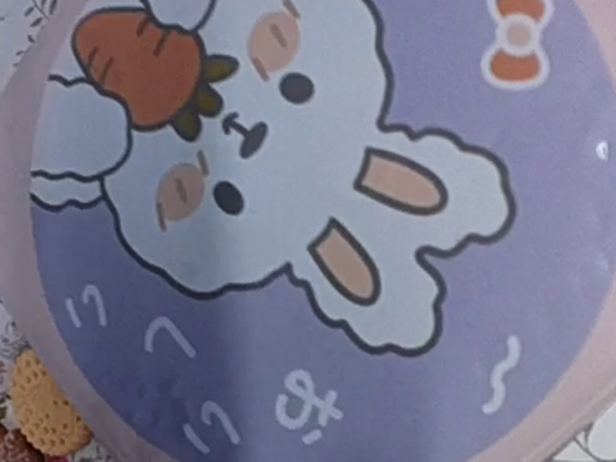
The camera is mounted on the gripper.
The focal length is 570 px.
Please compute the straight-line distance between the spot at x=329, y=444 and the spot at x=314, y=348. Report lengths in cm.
Estimated: 2.4 cm.

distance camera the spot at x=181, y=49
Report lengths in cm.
I'd say 14.3 cm.

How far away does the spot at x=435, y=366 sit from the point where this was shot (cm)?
Roughly 11.9 cm from the viewpoint.

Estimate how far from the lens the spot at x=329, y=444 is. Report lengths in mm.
It's roughly 127 mm from the lens.

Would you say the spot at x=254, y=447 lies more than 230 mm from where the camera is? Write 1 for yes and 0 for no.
0

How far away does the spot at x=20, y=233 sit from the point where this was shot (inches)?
The camera is 6.3 in from the spot at x=20, y=233.

